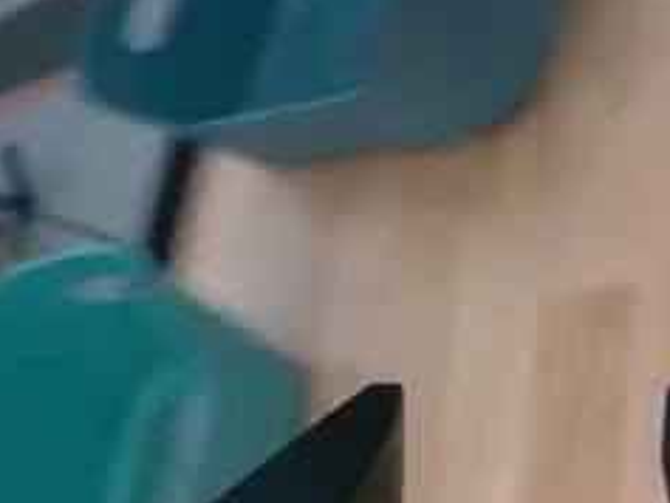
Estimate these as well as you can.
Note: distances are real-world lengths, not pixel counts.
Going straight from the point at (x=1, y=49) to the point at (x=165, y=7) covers 315.4 cm.
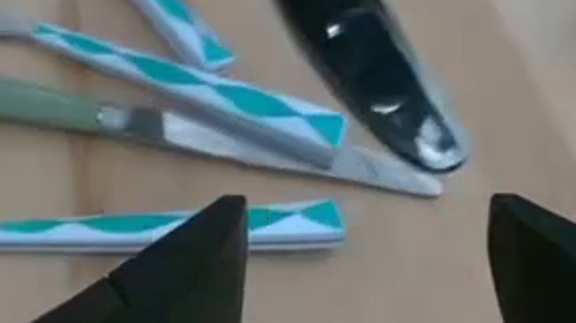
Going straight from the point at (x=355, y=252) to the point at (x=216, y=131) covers 6.2 cm.
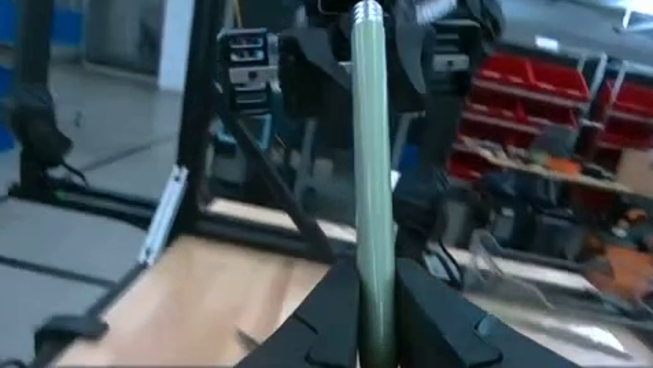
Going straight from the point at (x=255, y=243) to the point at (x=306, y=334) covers 64.0 cm.
